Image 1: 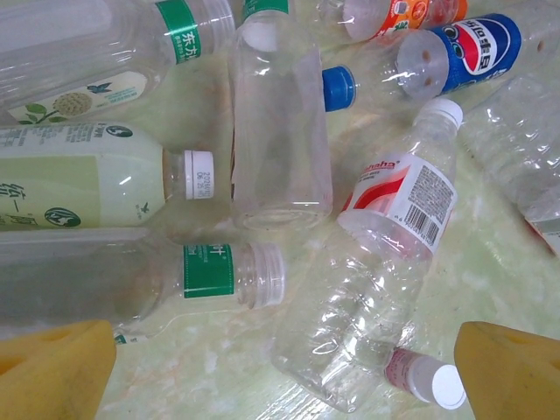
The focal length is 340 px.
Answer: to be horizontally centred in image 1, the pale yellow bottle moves right.
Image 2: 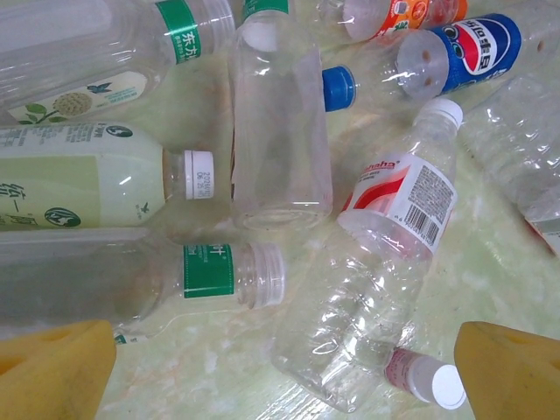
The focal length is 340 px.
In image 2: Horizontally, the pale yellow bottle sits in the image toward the left.
